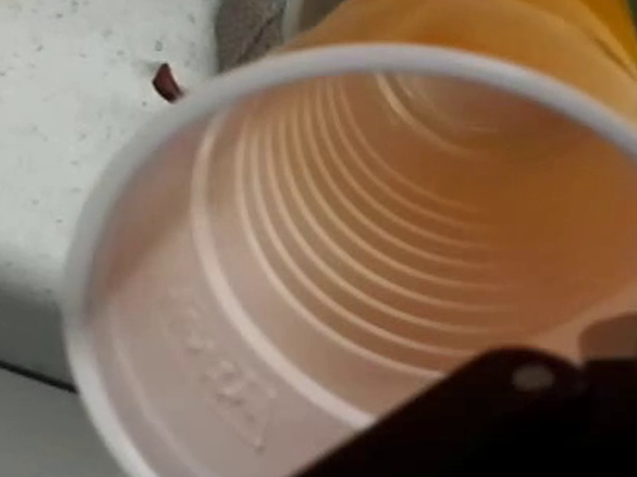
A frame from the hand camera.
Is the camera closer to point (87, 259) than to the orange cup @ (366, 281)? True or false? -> True.
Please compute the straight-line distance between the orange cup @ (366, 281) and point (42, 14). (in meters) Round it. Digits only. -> 0.26
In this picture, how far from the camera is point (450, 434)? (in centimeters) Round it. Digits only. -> 11
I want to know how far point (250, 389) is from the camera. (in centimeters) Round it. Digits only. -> 19
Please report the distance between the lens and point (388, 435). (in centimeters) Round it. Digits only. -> 11
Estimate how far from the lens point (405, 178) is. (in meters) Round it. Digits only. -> 0.23
